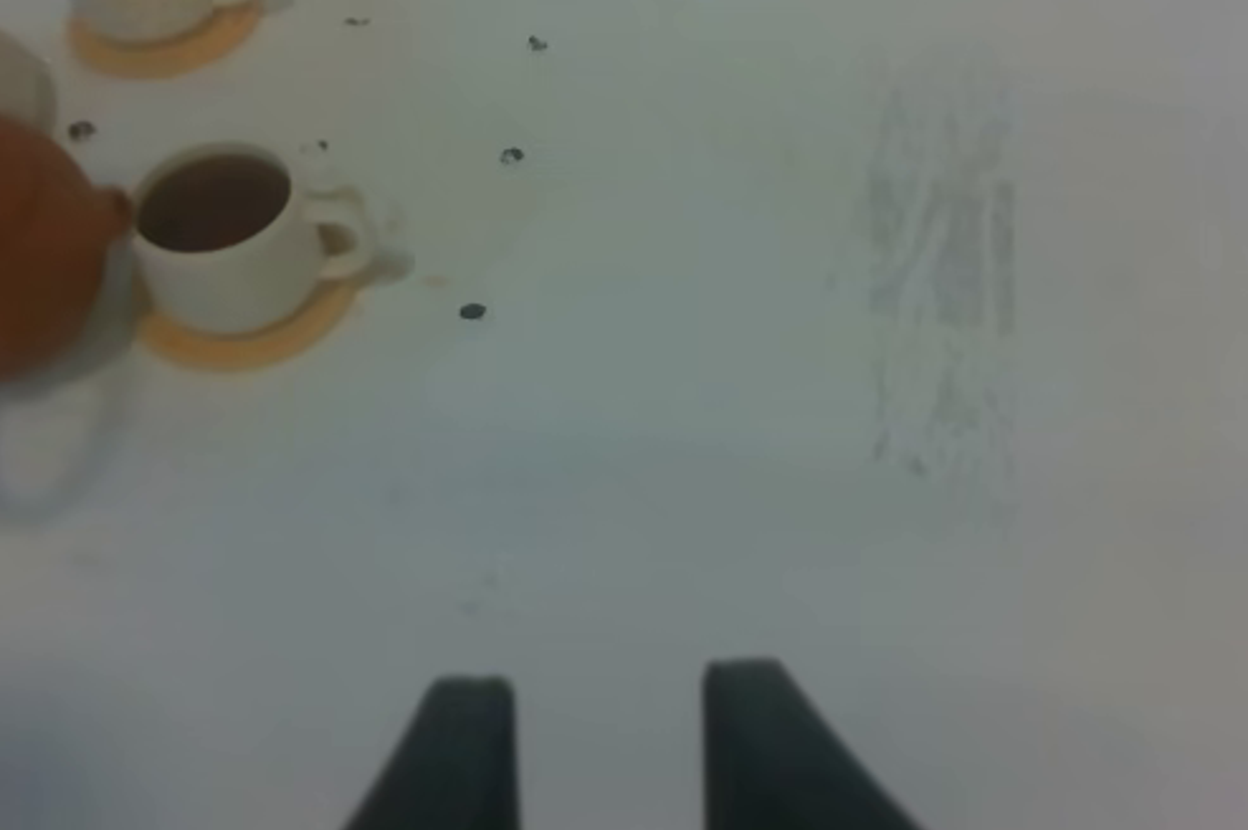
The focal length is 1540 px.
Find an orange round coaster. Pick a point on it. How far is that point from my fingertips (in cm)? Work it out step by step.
Where the fingertips would meet: pixel (574, 729), depth ≈ 12.0 cm
Orange round coaster: pixel (208, 44), depth ≈ 57.8 cm
Forward = object depth − fingertip depth = 57.8 − 12.0 = 45.8 cm
Right of the fingertips ≈ -12.7 cm
Down from the fingertips ≈ -14.3 cm
Total distance = √(forward² + right² + down²) = √(45.8² + (-12.7)² + (-14.3)²) = 49.6 cm
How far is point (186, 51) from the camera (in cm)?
57.5
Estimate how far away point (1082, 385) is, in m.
0.442
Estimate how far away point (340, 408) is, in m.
0.459
